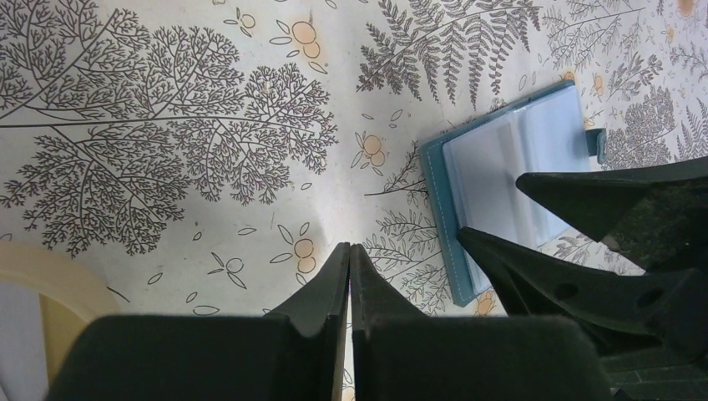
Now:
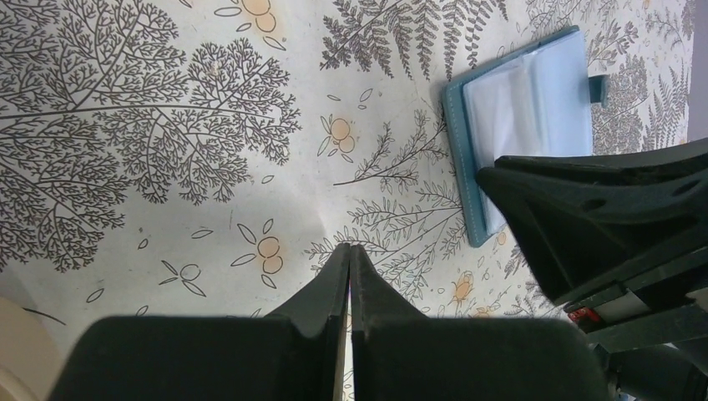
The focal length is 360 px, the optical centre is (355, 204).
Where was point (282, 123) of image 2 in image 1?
[321, 137]
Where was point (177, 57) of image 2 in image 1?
[237, 77]
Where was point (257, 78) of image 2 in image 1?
[302, 96]
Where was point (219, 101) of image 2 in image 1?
[269, 115]
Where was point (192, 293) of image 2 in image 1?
[235, 285]
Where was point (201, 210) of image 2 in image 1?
[248, 209]
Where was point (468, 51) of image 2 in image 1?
[492, 79]
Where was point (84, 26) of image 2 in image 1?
[167, 51]
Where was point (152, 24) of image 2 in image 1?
[219, 50]
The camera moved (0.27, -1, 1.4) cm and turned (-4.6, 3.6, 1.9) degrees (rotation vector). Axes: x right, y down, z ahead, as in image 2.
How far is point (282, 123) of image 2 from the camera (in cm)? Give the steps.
In image 1: (321, 137)
Lens distortion: small
With the camera's turn undone = (321, 137) rotated by (4.6, -3.6, -1.9) degrees = (294, 107)
Parallax in y = 107 - 123 = -16 px
Pixels from centre = 107 - 204 = -97 px
Depth = (focal length × move down - pixels from centre × move ahead) / parallax = (360 × (-1) - (-97) × 1.4) / (-16) = (-360 - (-135.8)) / (-16) = -224.2 / (-16) = 14.0 cm
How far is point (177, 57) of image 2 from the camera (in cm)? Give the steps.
In image 1: (237, 77)
Lens distortion: small
With the camera's turn undone = (237, 77) rotated by (4.6, -3.6, -1.9) degrees = (202, 45)
Parallax in x = 202 - 177 = 25 px
Pixels from centre = 202 - 355 = -153 px
Depth = (focal length × move right - pixels from centre × move ahead) / parallax = (360 × 0.27 - (-153) × 1.4) / 25 = (97.2 - (-214.2)) / 25 = 311.4 / 25 = 12.5 cm
